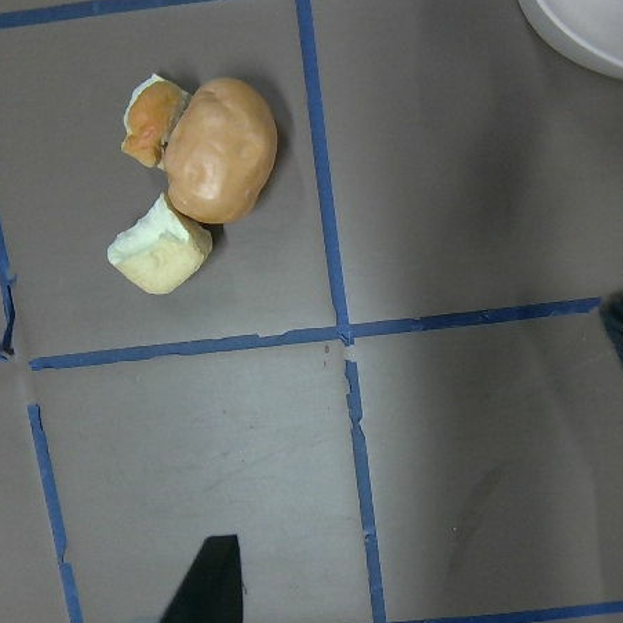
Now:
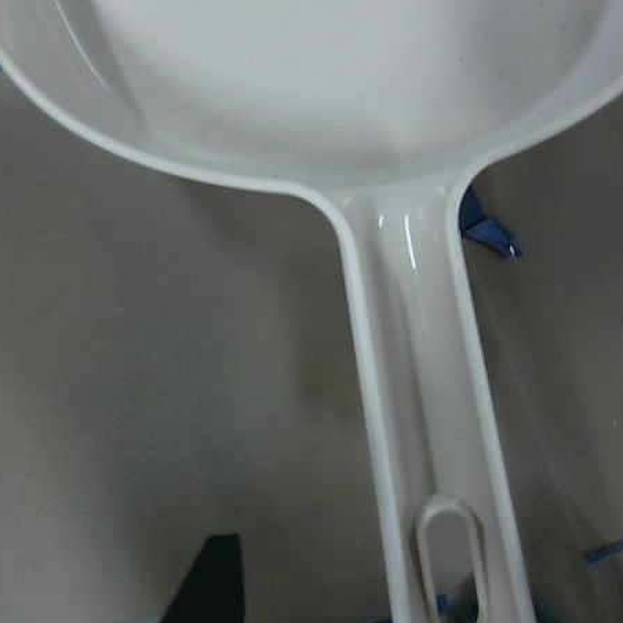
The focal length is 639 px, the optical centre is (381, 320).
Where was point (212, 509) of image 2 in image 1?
[504, 223]
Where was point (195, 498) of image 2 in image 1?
[498, 215]
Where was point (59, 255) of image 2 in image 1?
[470, 74]
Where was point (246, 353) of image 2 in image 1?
[545, 150]
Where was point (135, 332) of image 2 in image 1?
[495, 124]
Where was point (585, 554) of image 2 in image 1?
out of view
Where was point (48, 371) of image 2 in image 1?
[447, 131]
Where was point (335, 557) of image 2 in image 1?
[555, 263]
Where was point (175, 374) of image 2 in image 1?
[508, 150]
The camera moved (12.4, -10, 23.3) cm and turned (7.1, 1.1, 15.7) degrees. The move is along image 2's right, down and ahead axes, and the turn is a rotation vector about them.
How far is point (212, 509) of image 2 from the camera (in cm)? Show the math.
In image 1: (504, 223)
Lens distortion: small
With the camera's turn undone = (504, 223) rotated by (-7.1, -1.1, -15.7) degrees = (470, 275)
Shift in x = 470 - 212 = 258 px
Pixels from centre = 470 - 381 = 89 px
Depth = (focal length * move right - pixels from centre * move ahead) / shift = (639 * 12.4 - 89 * 23.3) / 258 = (7923.6 - 2073.7) / 258 = 5849.9 / 258 = 22.7 cm
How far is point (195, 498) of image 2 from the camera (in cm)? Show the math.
In image 1: (498, 215)
Lens distortion: small
With the camera's turn undone = (498, 215) rotated by (-7.1, -1.1, -15.7) degrees = (462, 269)
Shift in x = 462 - 195 = 267 px
Pixels from centre = 462 - 381 = 81 px
Depth = (focal length * move right - pixels from centre * move ahead) / shift = (639 * 12.4 - 81 * 23.3) / 267 = (7923.6 - 1887.3) / 267 = 6036.3 / 267 = 22.6 cm
